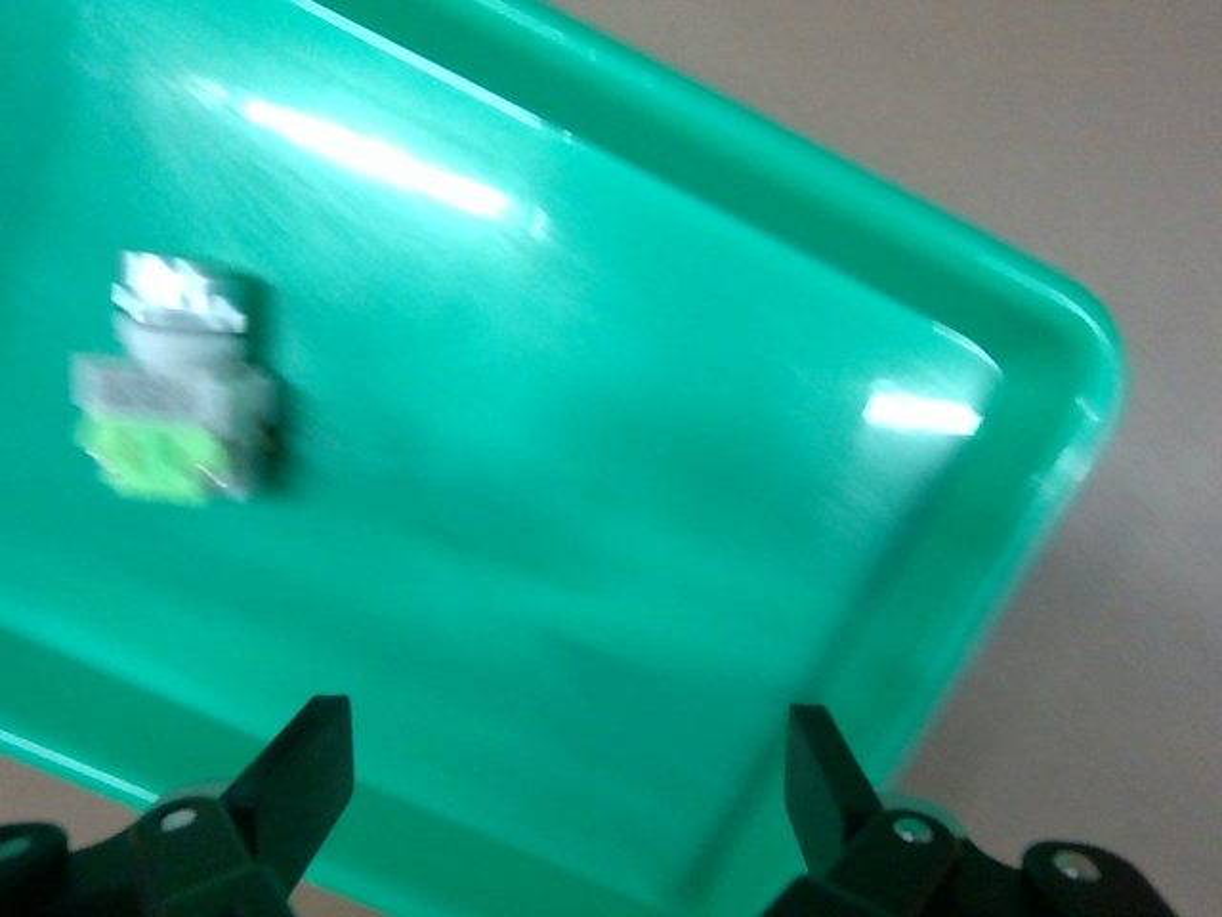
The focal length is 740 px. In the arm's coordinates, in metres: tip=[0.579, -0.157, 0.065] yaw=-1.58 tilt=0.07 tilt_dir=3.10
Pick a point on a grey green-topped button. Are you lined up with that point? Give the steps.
Grey green-topped button: at (174, 384)
Spot straight below the gripper: (584, 629)
Gap right in the picture ≈ -0.102 m
Gap up in the picture ≈ 0.081 m
Picture right, in the arm's axes = (cos(yaw), sin(yaw)) = (cos(-1.58), sin(-1.58)) = (-0.009, -1.000)
Picture up, in the arm's axes = (-sin(yaw), cos(yaw)) = (1.000, -0.009)
Move = gap right * picture right + gap up * picture up = -0.102 * (-0.009, -1.000) + 0.081 * (1.000, -0.009) = (0.082, 0.101) m
Goal = tip + move = (0.579, -0.157) + (0.082, 0.101) = (0.661, -0.056) m
Distance to move = sqrt(0.082^2 + 0.101^2) = 0.130 m
Lined up (within 0.02 m)? 0.130 >= 0.02, so no
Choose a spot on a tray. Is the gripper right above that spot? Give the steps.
Tray: at (1011, 323)
Spot straight below the gripper: (584, 629)
Gap right in the picture ≈ 0.119 m
Gap up in the picture ≈ 0.092 m
Picture right, in the arm's axes = (cos(yaw), sin(yaw)) = (cos(-1.58), sin(-1.58)) = (-0.009, -1.000)
Picture up, in the arm's axes = (-sin(yaw), cos(yaw)) = (1.000, -0.009)
Move = gap right * picture right + gap up * picture up = 0.119 * (-0.009, -1.000) + 0.092 * (1.000, -0.009) = (0.091, -0.120) m
Goal = tip + move = (0.579, -0.157) + (0.091, -0.120) = (0.670, -0.277) m
Distance to move = sqrt(0.091^2 + (-0.120)^2) = 0.151 m
Lined up (within 0.02 m)? 0.151 >= 0.02, so no
